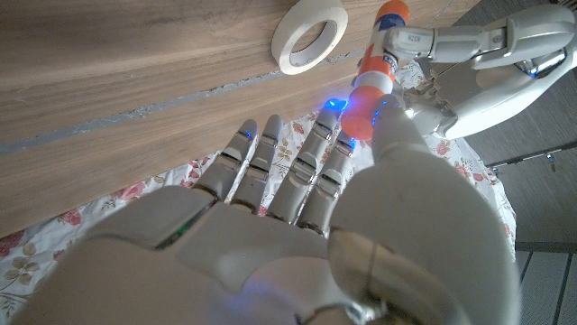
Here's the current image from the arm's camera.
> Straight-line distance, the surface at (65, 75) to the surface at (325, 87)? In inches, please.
19.3 in
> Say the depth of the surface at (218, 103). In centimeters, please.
34.1 cm
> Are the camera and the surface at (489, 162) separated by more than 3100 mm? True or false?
False
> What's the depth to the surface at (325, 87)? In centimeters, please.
54.9 cm
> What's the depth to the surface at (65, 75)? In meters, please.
0.177 m
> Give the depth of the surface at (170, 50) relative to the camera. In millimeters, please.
208 mm
